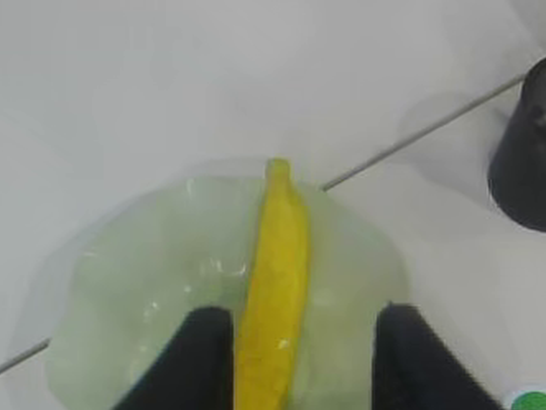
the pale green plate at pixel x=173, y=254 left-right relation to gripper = left
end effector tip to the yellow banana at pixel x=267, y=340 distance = 379 millimeters
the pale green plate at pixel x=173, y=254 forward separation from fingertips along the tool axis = 368 millimeters
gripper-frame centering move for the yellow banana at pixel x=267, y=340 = 17 millimeters left and 210 millimeters down
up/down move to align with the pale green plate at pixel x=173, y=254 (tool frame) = 180 millimeters down
